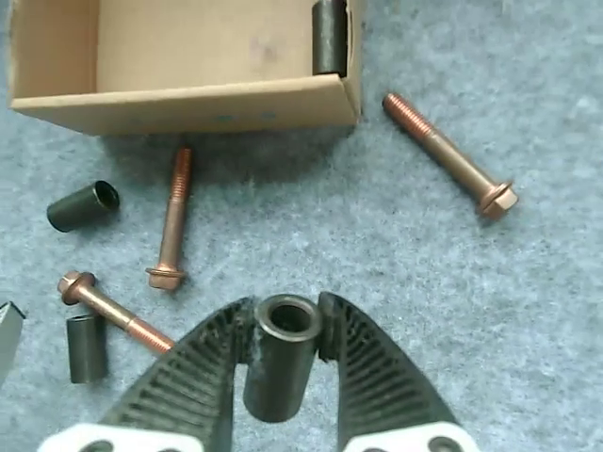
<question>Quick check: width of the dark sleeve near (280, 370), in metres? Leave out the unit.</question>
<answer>0.017</answer>
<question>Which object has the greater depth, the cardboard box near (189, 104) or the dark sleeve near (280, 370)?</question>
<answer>cardboard box</answer>
